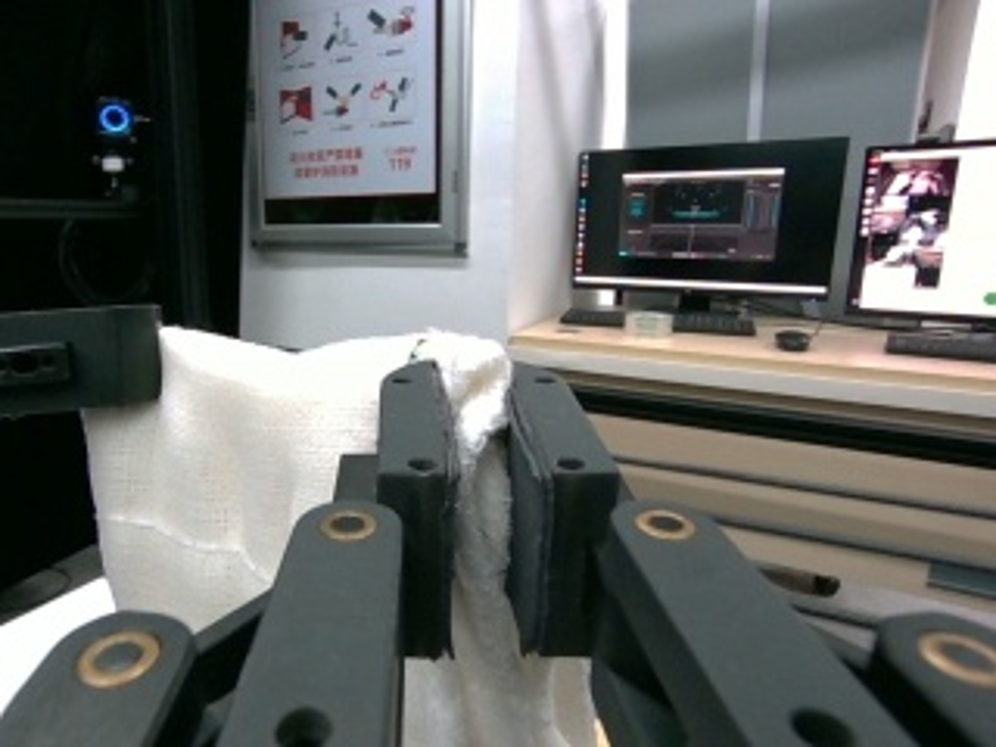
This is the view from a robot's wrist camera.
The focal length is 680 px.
1. What's the actual width across the monitor @ (704, 219)?
Options: 2.6ft | 0.3ft | 0.6ft | 1.2ft
1.2ft
2. Distance from camera: which is greater, the monitor @ (704, 219) or the towel?
Options: the monitor | the towel
the monitor
3. how long is the thing, the monitor @ (704, 219)
Options: 0.3ft | 1.0ft | 0.6ft | 2.0ft
2.0ft
